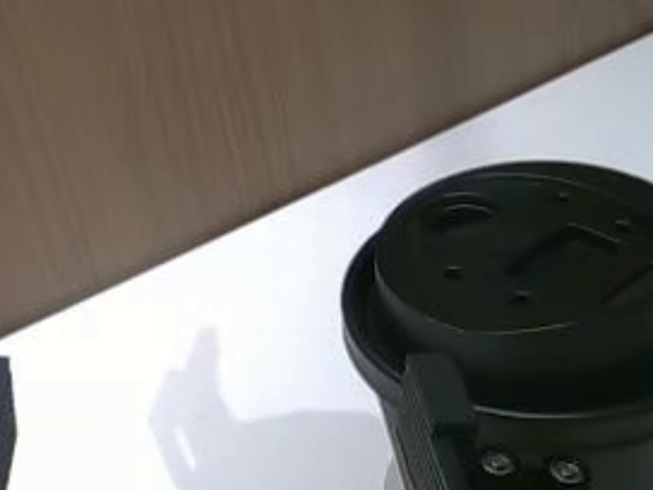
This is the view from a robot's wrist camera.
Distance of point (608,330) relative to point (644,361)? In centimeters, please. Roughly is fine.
1 centimeter.
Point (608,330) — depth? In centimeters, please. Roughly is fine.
20 centimeters.
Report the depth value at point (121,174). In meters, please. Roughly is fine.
0.39 meters.
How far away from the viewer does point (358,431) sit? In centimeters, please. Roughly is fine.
33 centimeters.
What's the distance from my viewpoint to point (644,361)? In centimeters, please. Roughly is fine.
20 centimeters.
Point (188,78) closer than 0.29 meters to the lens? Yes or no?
No.
